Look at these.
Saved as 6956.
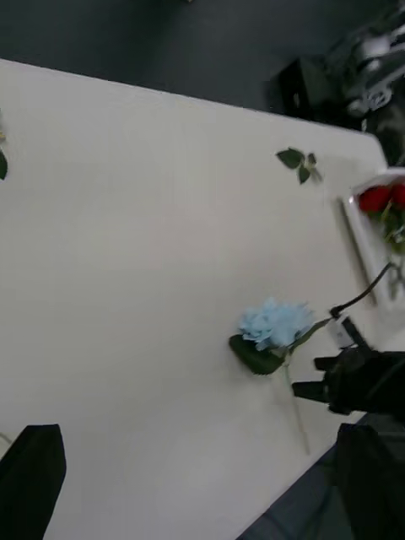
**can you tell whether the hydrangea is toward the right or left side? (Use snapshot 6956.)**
right

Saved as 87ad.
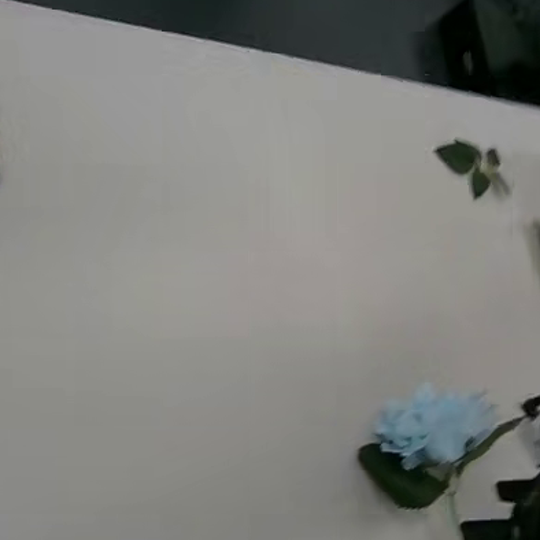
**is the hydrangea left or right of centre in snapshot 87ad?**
right

